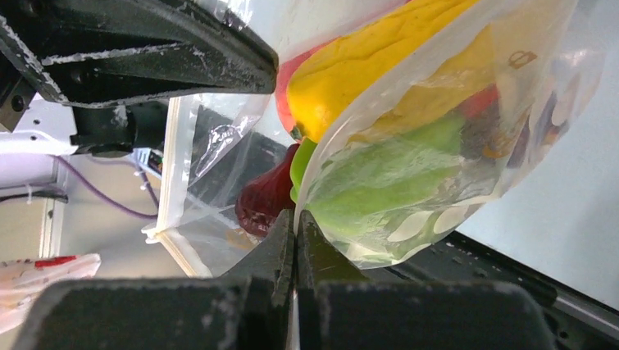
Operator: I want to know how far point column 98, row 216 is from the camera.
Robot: 68.1 centimetres.
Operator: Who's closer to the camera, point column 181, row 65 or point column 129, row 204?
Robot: Point column 181, row 65.
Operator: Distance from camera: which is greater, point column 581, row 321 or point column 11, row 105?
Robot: Point column 581, row 321.
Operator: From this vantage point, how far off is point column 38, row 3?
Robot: 10.7 centimetres.
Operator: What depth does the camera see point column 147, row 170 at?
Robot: 58.7 centimetres.
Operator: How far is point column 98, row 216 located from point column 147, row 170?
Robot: 19.5 centimetres.
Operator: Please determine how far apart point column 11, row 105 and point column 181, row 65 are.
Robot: 6.0 centimetres.
